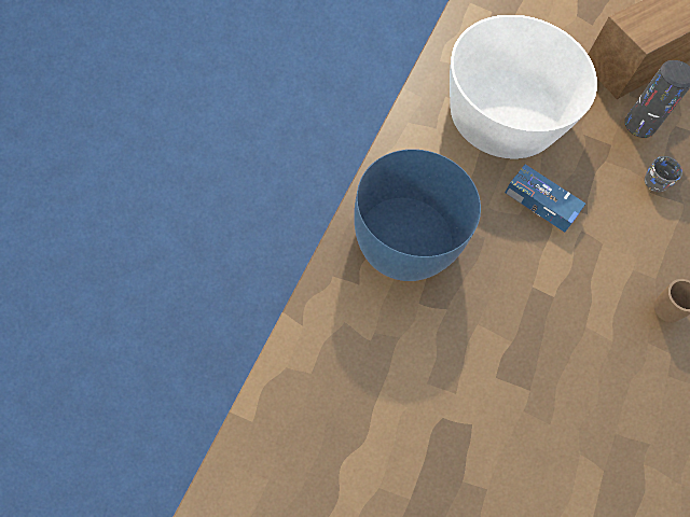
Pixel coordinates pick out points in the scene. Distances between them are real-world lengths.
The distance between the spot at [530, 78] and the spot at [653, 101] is 0.203 m.
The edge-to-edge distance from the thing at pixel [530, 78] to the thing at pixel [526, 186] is 0.021 m.
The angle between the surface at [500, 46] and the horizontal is 77°.
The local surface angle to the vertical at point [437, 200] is 16°.
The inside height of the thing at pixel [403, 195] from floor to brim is 0.105 m.
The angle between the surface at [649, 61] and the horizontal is 90°.
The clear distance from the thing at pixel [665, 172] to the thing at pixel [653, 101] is 0.059 m.
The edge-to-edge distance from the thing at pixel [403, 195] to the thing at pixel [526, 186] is 0.100 m.
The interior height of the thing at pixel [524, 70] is 0.100 m.
